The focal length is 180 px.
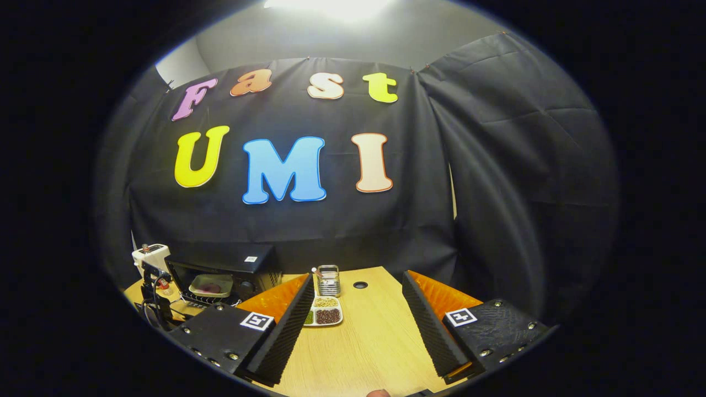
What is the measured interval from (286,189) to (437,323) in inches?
26.52

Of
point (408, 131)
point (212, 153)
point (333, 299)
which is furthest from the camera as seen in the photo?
point (408, 131)

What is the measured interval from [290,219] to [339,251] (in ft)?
0.81

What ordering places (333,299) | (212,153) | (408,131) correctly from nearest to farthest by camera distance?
(333,299), (212,153), (408,131)

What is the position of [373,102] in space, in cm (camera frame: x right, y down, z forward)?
(9.2, -56.7, 75.1)

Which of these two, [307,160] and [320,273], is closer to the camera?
[320,273]

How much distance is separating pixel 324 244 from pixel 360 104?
2.448 feet

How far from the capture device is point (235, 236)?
602mm

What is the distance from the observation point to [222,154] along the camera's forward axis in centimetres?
58.1

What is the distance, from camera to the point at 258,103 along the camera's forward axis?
0.62 meters

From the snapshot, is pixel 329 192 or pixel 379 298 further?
pixel 329 192

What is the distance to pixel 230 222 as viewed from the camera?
1.962 ft

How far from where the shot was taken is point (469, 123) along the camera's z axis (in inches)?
25.35

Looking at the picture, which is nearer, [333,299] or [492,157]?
[333,299]

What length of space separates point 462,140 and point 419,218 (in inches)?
19.13

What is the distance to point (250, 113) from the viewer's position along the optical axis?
1.995 ft

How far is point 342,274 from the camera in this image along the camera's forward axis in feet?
2.19

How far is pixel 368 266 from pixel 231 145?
0.86 metres

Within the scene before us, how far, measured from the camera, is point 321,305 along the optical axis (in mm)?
419

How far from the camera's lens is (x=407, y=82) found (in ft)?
2.70

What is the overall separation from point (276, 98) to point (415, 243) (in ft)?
3.32

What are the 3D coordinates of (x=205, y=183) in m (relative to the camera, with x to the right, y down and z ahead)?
(-0.651, -0.094, 0.565)

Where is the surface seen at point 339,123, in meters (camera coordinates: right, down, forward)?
(-0.066, -0.396, 0.703)
